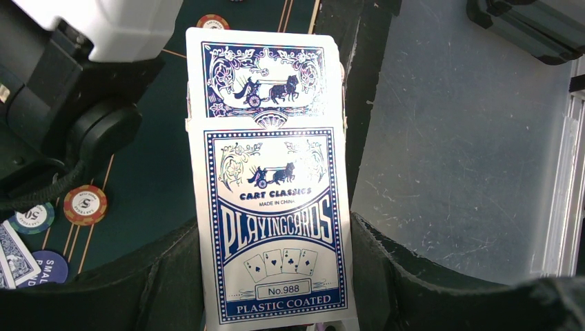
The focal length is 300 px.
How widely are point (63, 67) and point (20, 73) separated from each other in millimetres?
18

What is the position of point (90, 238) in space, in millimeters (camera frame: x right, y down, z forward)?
(-233, 80, 331)

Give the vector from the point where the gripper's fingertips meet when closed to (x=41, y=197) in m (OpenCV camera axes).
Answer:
(-0.136, -0.008, 0.017)

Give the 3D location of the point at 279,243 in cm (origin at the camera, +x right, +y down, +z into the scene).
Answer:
(-0.7, 2.9, 11.4)

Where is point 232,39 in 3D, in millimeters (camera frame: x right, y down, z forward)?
(-26, -51, 117)

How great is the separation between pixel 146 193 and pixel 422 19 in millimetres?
474

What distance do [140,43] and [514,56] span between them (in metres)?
0.612

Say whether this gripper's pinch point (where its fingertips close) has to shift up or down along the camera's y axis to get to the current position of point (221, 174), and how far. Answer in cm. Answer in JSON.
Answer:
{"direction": "up", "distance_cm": 2.2}

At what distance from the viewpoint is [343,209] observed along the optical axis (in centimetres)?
12.7

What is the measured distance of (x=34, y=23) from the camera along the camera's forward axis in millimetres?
105

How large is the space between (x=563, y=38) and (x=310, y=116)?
1.872 feet

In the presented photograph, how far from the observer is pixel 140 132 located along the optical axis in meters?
0.348

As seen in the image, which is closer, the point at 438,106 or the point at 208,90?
the point at 208,90

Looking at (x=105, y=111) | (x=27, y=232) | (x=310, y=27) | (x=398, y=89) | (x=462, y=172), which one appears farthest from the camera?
(x=462, y=172)

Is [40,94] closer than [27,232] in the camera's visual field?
Yes

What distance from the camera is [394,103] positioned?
0.446m

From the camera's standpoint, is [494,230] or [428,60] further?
[494,230]

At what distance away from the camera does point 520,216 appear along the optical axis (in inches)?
20.29

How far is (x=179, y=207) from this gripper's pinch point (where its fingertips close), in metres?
0.251

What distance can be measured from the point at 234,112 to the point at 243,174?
0.025 m

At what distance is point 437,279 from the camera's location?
0.068 meters

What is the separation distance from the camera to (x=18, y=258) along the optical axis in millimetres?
308

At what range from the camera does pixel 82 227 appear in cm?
32.8

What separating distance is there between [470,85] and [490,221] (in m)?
0.229

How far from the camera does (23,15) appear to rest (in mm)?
104

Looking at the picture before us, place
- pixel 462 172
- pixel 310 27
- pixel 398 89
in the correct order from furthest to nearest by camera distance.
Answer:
1. pixel 462 172
2. pixel 398 89
3. pixel 310 27

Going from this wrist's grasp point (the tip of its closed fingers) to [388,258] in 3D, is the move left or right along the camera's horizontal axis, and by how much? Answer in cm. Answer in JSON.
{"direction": "right", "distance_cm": 3.5}
